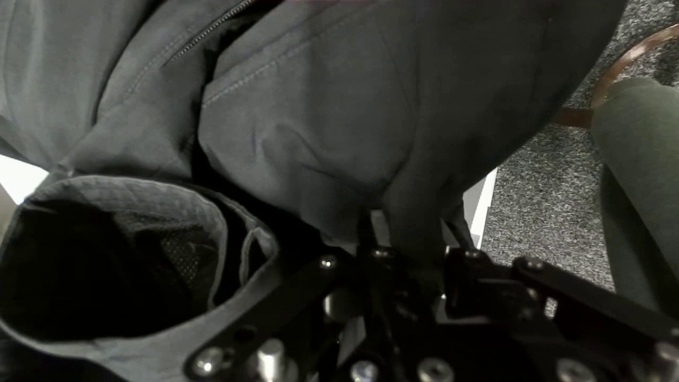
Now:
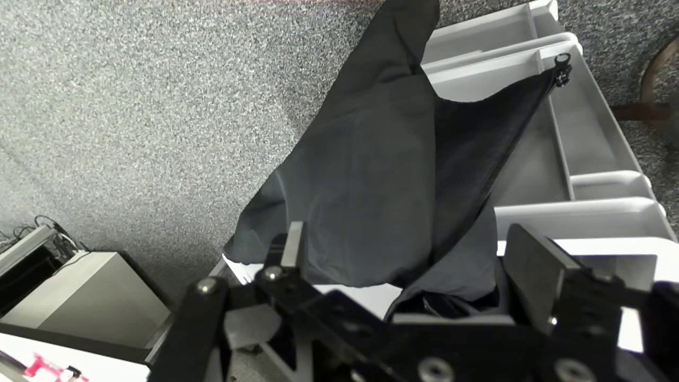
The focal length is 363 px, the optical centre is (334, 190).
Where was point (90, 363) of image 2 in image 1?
out of view
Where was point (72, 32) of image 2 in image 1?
out of view
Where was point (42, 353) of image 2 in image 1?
out of view
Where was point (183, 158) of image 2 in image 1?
hidden
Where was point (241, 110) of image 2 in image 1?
hidden
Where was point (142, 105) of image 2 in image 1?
out of view
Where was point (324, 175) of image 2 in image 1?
out of view
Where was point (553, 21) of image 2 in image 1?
out of view
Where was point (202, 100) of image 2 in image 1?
out of view
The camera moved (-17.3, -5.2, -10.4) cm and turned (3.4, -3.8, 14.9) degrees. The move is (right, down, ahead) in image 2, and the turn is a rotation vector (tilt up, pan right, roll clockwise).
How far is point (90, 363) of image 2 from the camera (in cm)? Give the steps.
Same point in image 1: out of view, so can't triangulate
Estimated depth: about 108.6 cm
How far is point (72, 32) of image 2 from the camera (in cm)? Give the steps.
Same point in image 1: out of view, so can't triangulate
Estimated depth: about 127.6 cm
